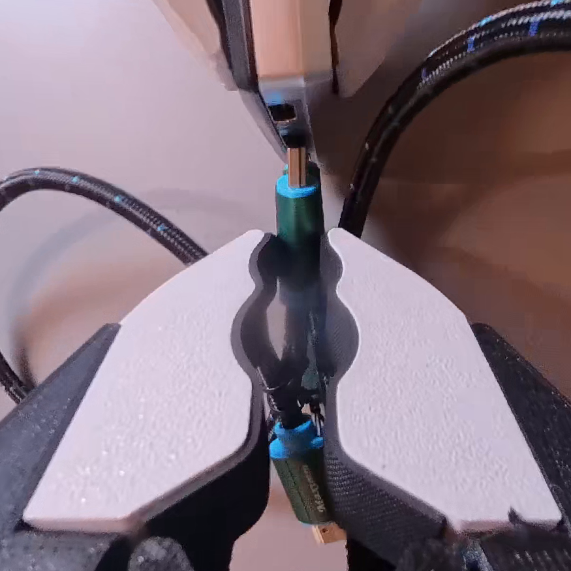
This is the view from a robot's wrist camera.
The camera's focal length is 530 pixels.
> Which is further off, the spot at pixel [239, 505] or the spot at pixel [439, 316]?
spot at pixel [439, 316]
> Out of the spot at pixel [272, 63] and the spot at pixel [117, 44], which is closer in?
spot at pixel [272, 63]
> Compute the depth of the spot at pixel [205, 129] in camera coordinates. Measure in cm. A rough figure will do. Just the number.
19
